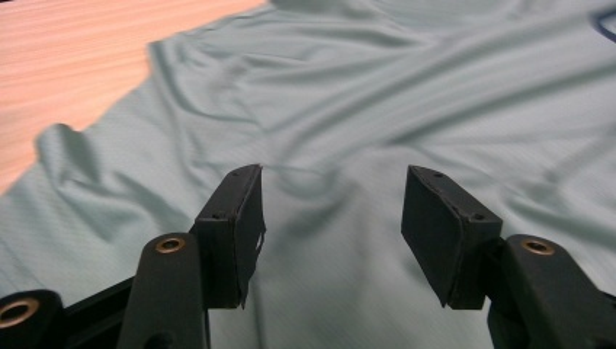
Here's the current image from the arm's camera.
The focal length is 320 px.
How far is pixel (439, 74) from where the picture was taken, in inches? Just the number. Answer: 8.3
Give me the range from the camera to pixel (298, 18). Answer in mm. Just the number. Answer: 239
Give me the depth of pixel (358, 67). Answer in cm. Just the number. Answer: 21.0
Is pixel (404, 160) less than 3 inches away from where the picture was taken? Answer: No.
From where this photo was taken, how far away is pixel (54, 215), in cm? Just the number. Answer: 14.2
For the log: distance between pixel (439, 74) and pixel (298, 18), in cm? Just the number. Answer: 11.3
